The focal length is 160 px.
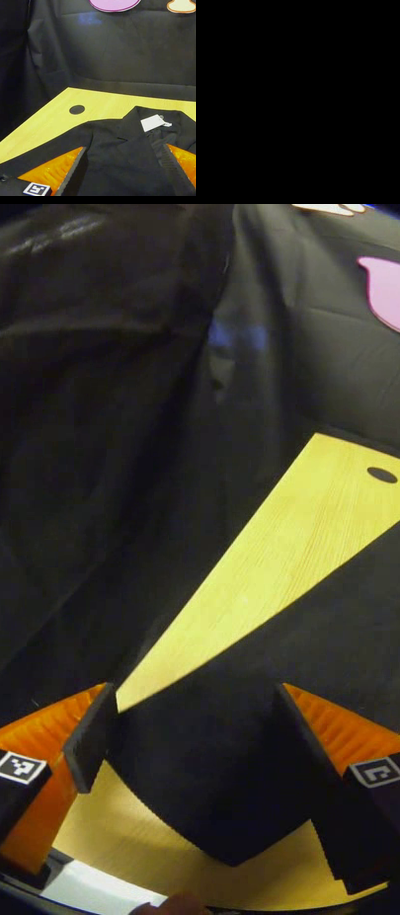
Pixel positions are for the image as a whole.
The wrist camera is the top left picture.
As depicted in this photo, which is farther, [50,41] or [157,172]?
[50,41]

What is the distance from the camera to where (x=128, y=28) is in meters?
0.622

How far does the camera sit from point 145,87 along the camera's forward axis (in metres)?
0.737

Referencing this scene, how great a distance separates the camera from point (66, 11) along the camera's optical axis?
0.686 metres

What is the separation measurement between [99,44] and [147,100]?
379 millimetres

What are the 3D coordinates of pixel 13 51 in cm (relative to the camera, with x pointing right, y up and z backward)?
(-47.0, 27.8, -74.6)

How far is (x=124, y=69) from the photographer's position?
0.740 metres

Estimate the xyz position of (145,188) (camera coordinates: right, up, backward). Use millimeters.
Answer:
(84, -201, -250)

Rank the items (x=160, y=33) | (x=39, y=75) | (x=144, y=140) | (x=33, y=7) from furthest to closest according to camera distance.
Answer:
(x=39, y=75)
(x=33, y=7)
(x=160, y=33)
(x=144, y=140)

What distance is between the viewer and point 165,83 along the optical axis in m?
0.686

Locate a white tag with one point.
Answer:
(152, 122)

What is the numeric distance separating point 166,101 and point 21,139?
20.17 inches

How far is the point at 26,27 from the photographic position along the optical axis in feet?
2.497

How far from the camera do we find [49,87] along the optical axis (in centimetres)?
100.9

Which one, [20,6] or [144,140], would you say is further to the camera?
[20,6]

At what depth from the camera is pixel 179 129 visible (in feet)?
1.251

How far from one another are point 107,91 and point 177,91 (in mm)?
363

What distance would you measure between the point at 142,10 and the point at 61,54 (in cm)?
50.9
